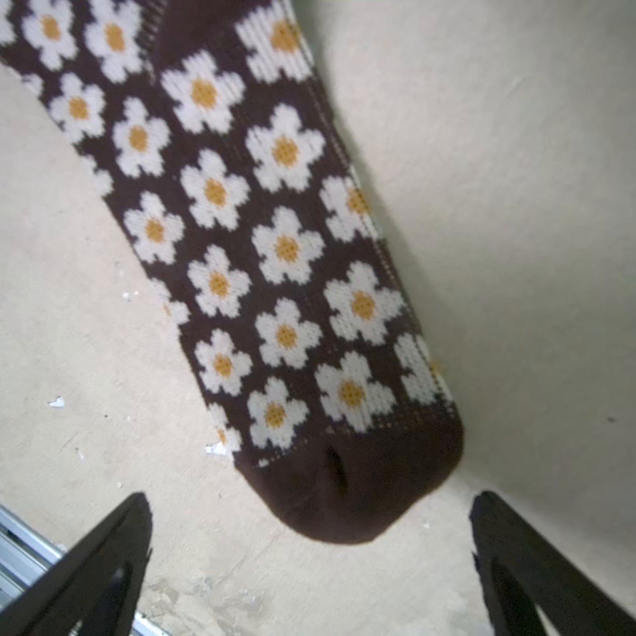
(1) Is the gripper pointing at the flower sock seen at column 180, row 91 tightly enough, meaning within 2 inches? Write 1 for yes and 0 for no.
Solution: 0
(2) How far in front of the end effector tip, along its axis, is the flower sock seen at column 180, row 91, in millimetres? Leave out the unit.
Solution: 57
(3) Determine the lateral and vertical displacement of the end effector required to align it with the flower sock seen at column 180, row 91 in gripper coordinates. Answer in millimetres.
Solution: left: 39; up: 96
